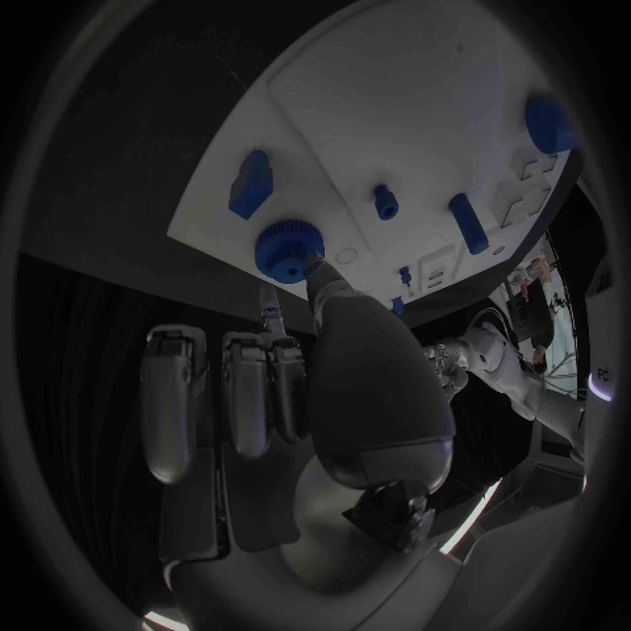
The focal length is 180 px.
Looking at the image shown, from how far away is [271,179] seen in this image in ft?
0.249

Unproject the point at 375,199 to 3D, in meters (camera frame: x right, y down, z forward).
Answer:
(0.042, -0.061, 0.102)

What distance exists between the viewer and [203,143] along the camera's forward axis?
0.069 meters

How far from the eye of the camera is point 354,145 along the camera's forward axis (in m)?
0.070

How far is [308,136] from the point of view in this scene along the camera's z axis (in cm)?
6.5

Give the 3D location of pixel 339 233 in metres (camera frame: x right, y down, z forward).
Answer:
(0.025, -0.057, 0.147)

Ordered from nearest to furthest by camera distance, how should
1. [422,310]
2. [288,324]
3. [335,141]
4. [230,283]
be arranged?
[335,141] → [230,283] → [288,324] → [422,310]

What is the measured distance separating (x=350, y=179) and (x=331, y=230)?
0.181 ft

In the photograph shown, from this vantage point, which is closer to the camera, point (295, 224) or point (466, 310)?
point (295, 224)

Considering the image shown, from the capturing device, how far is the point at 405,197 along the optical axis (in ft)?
0.331

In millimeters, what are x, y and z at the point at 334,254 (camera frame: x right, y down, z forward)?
(24, -49, 172)

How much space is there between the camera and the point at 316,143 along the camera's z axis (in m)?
0.068

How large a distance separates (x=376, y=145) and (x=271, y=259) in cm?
10.0

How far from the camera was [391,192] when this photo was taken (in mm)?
92

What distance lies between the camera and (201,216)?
0.340 feet

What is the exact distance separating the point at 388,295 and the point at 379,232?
0.183 m

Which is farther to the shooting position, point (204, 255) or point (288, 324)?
point (288, 324)

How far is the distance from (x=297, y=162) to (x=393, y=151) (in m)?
0.054

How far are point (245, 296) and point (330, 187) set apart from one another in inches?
6.40

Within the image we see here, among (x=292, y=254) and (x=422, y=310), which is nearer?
(x=292, y=254)

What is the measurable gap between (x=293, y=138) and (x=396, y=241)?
0.372ft

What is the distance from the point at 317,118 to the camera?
0.058 metres

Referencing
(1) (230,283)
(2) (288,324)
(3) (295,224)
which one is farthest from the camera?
(2) (288,324)
